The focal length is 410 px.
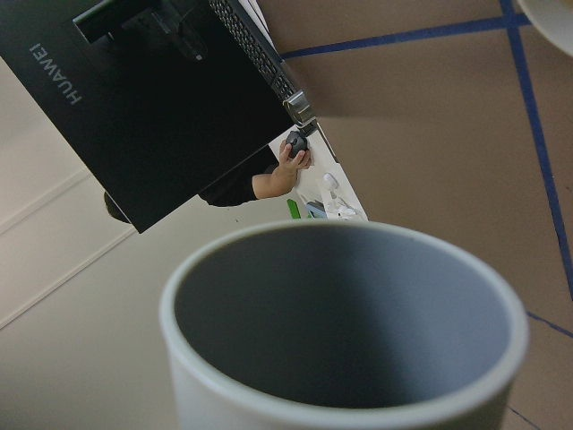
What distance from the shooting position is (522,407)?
792 mm

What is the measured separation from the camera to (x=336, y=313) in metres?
0.14

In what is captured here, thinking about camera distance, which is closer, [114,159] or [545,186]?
[545,186]

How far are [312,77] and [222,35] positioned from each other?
0.20 m

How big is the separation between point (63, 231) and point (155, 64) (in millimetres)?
2125

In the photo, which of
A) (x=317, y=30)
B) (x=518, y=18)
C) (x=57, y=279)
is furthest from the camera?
(x=57, y=279)

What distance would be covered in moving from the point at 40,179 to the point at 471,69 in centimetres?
251.8

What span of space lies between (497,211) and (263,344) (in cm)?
42.0

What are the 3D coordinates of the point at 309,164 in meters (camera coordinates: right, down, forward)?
(0.061, -0.139, 1.167)

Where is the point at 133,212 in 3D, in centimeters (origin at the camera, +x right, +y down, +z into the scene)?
(-24.0, -0.1, 64.7)

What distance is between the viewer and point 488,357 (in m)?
0.11

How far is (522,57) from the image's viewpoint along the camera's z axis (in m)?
0.32

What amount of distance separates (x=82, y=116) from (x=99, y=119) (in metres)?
0.03

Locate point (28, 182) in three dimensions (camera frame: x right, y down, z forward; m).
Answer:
(-1.462, -0.177, 2.326)

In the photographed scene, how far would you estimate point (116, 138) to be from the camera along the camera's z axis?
65.3 cm

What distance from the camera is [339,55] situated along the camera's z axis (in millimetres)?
525

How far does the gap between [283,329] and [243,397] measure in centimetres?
6.3

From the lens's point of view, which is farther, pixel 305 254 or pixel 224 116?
pixel 224 116

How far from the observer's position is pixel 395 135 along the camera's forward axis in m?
0.54

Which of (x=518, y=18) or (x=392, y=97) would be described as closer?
(x=518, y=18)

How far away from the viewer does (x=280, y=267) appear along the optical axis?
13.9 cm

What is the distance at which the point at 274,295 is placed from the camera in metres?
0.14

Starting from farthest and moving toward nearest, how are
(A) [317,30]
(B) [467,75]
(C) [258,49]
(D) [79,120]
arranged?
(C) [258,49], (D) [79,120], (A) [317,30], (B) [467,75]
